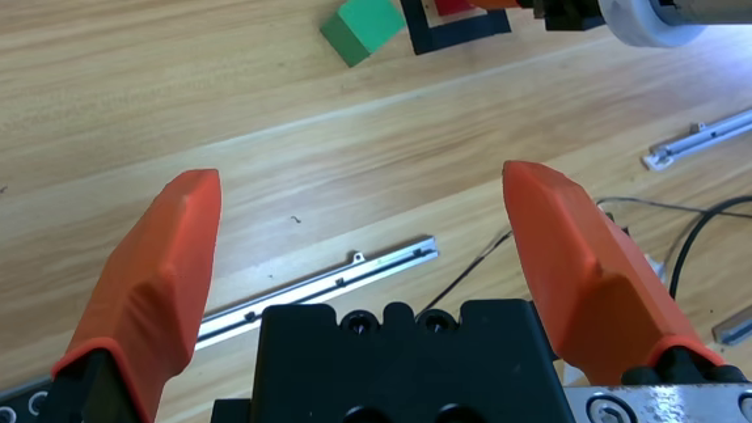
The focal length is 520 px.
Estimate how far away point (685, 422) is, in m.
0.065
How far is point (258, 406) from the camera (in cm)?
6.6
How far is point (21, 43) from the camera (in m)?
0.333
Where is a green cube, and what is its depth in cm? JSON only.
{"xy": [368, 20], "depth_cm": 37.0}
